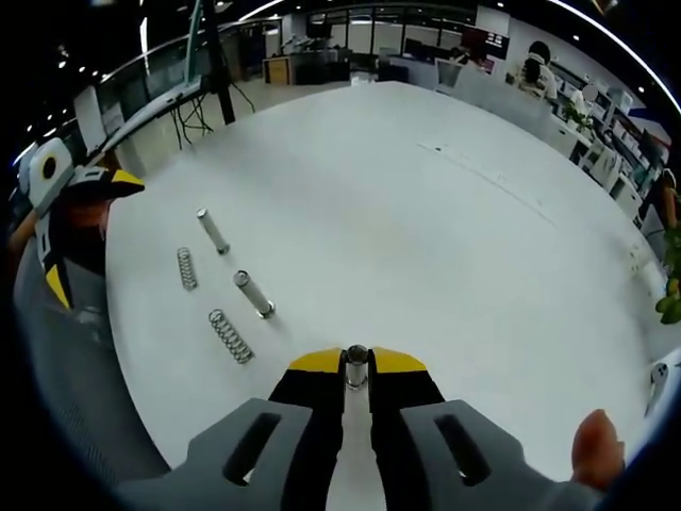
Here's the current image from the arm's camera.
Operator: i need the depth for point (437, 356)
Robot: 15.8 cm
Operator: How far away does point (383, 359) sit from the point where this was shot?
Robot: 9.6 cm
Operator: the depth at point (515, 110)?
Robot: 63.5 cm
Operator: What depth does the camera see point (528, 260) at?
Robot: 21.6 cm
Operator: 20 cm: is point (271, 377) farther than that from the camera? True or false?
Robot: false
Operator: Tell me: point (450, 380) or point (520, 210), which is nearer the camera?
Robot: point (450, 380)
